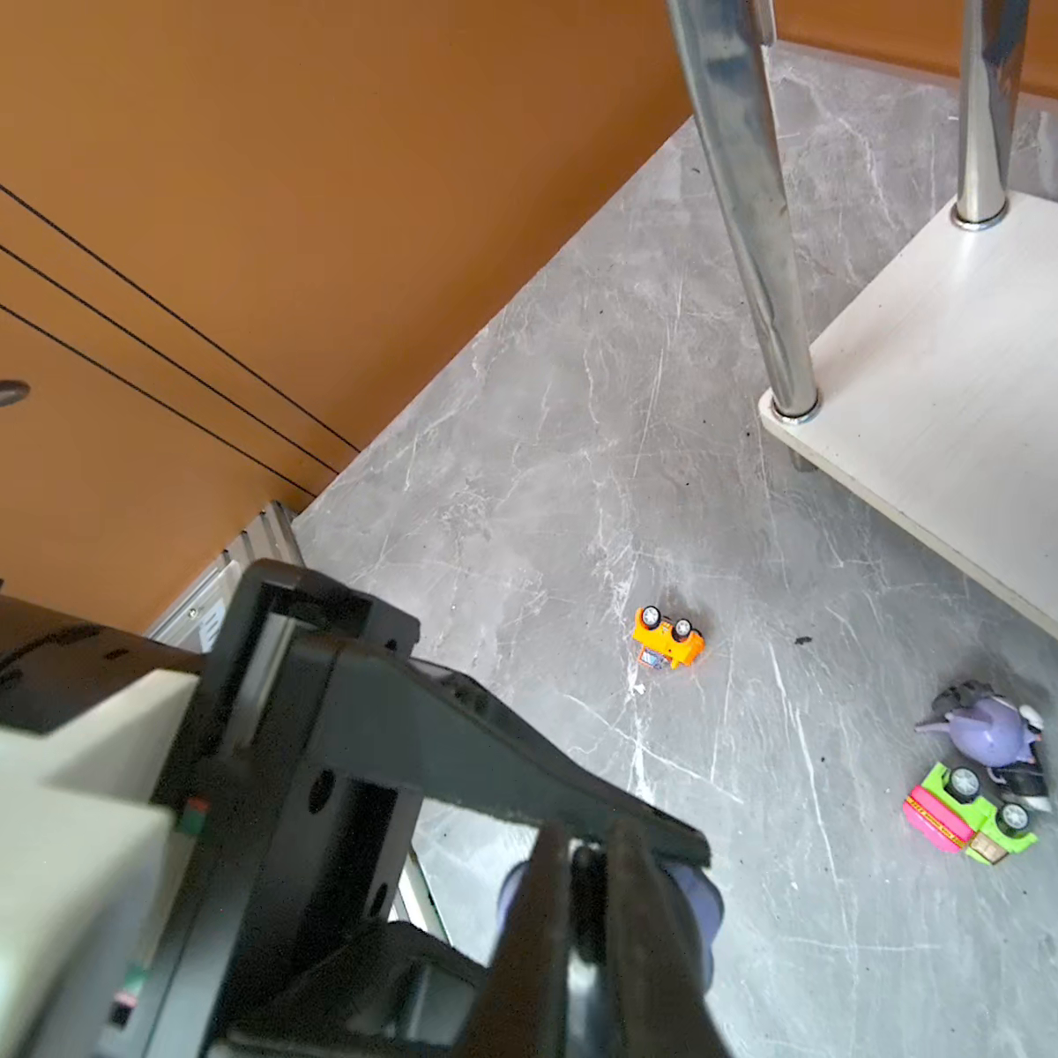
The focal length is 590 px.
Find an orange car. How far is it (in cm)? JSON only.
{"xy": [668, 641], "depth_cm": 38.3}
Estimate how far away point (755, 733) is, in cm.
36.3
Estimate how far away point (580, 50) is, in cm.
57.6
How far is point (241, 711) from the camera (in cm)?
11.5
